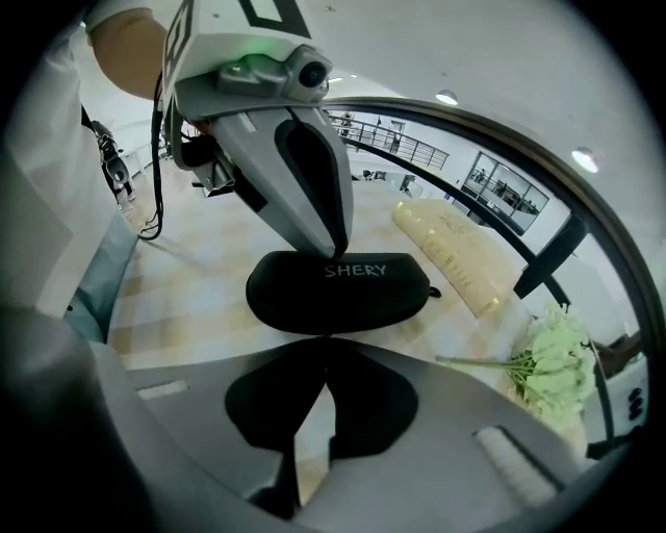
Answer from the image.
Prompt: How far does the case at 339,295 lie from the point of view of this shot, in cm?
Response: 10.0cm

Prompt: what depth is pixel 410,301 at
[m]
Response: 0.124m

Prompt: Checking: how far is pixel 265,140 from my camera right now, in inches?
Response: 2.6in

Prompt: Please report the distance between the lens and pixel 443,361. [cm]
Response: 12.0cm

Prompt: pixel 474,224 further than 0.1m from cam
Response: yep

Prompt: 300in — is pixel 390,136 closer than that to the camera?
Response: yep

